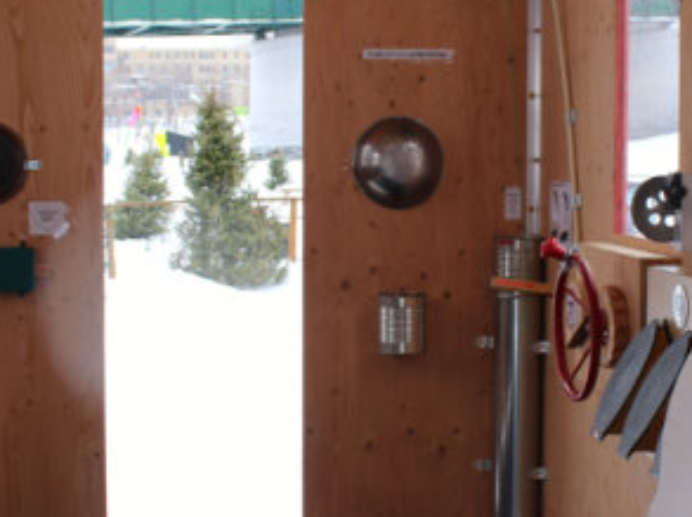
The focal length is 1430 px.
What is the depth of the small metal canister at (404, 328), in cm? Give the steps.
Edge pixels: (401, 291), (401, 358)
Physical size ≈ 29.3 cm
Apparent size = 358 − 291 = 67 px
Distance = focal length × physical size / apparent size = 1430 × 29.3 / 67 = 625.4 cm
